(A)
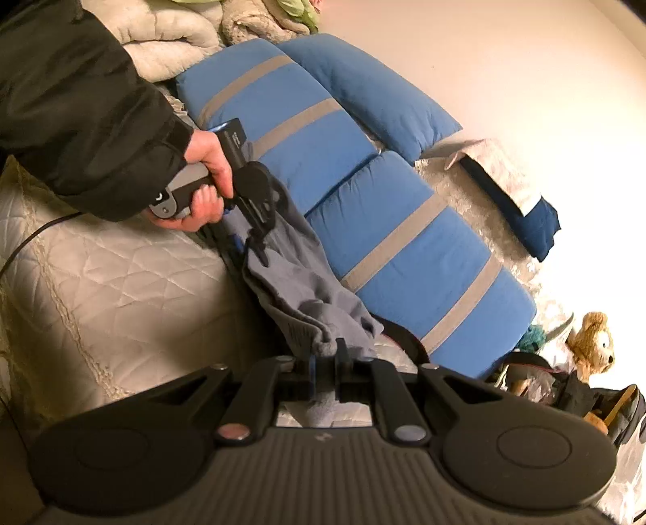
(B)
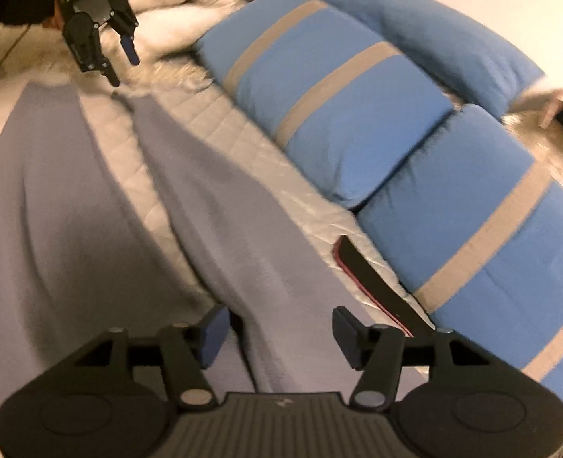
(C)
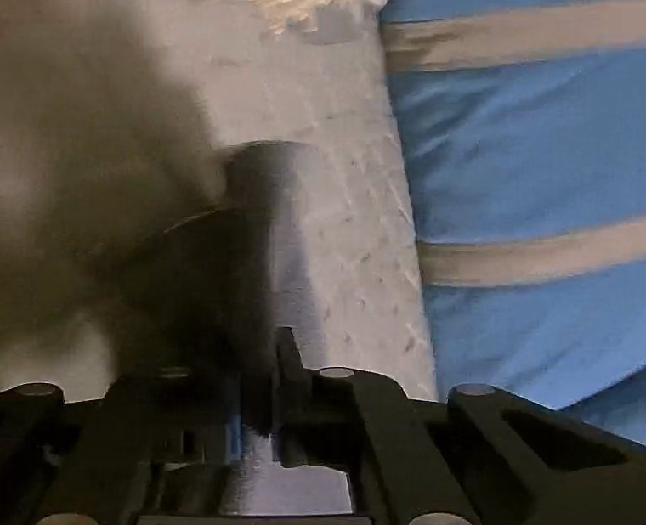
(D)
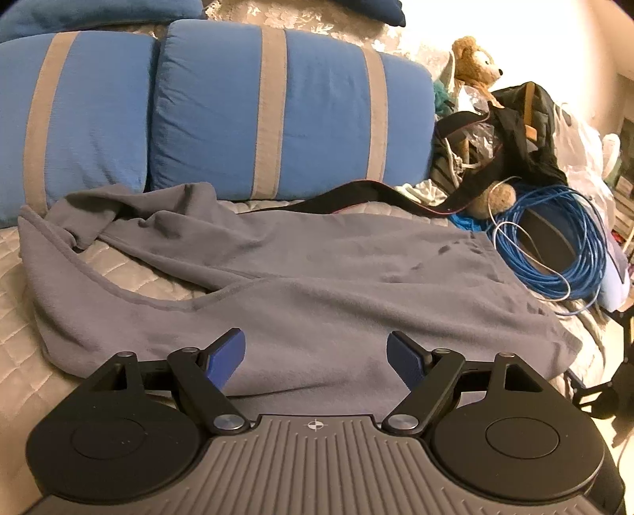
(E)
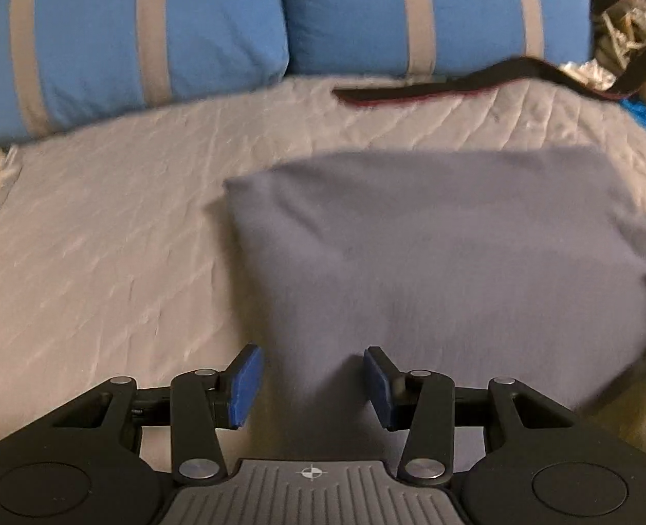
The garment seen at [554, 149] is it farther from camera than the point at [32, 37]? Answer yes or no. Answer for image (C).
Yes

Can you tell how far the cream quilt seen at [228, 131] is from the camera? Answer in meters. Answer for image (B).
0.537

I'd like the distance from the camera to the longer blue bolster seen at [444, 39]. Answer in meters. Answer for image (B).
0.480

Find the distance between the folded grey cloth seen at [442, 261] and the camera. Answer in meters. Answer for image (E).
0.189

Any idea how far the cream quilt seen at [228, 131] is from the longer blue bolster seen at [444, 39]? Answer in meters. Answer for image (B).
0.519

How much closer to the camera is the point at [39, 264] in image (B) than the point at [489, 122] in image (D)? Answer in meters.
0.419

